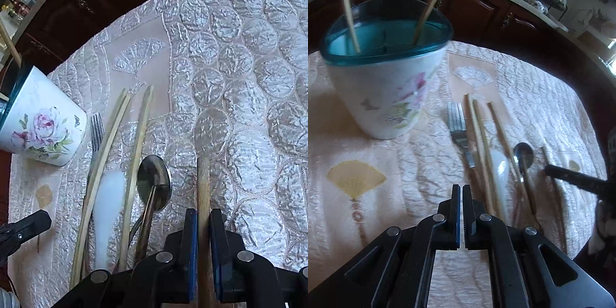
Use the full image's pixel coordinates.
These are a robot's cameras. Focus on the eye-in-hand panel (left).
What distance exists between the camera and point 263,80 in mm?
137

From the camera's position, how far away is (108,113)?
249 millimetres

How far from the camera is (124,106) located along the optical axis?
9.11 inches

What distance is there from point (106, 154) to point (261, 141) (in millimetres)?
154

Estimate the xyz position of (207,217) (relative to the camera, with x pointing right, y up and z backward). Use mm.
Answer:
(30, -37, -114)

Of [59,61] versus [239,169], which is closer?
[239,169]

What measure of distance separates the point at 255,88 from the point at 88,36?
1.03 meters

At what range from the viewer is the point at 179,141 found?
164 mm

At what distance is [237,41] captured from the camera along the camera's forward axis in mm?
161

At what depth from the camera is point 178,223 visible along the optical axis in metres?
0.14

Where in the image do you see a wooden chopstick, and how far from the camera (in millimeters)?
[204, 186], 126 millimeters

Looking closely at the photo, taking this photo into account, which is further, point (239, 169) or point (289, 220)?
point (239, 169)

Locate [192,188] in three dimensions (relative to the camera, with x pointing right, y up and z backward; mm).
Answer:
(26, -23, -141)

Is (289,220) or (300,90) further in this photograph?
(300,90)

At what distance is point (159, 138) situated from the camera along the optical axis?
0.18 m

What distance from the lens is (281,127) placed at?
0.379 ft

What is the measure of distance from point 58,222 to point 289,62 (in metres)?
0.30

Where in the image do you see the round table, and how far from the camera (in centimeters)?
[299,57], 12.2 centimeters

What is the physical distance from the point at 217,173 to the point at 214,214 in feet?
0.12

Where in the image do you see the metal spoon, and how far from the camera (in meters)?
(154, 179), 0.160 meters
